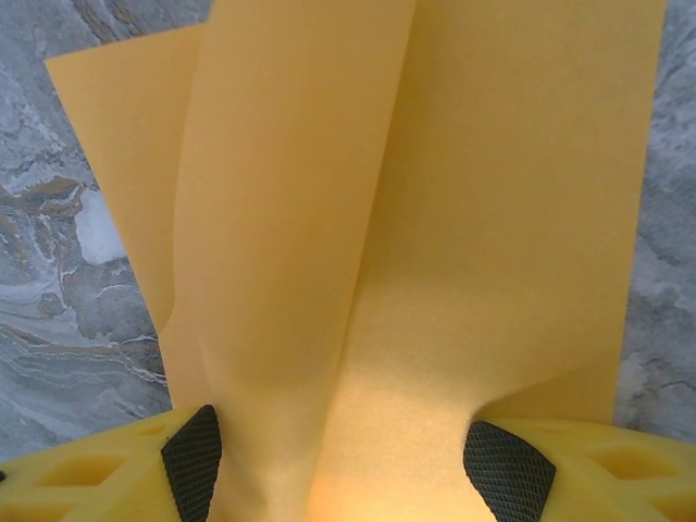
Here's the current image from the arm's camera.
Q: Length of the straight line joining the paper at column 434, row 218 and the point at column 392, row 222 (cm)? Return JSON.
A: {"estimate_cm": 0.7}
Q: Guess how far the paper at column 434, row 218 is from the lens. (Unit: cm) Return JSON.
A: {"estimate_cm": 7.0}
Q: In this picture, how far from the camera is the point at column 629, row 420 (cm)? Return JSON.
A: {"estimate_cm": 7.7}
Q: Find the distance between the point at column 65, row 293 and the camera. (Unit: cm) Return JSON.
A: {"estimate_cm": 10.3}
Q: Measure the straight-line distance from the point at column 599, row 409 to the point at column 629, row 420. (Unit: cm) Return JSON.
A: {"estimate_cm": 0.5}
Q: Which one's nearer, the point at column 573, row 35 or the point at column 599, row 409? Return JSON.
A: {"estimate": "point at column 573, row 35"}
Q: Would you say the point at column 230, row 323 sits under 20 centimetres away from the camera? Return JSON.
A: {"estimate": true}
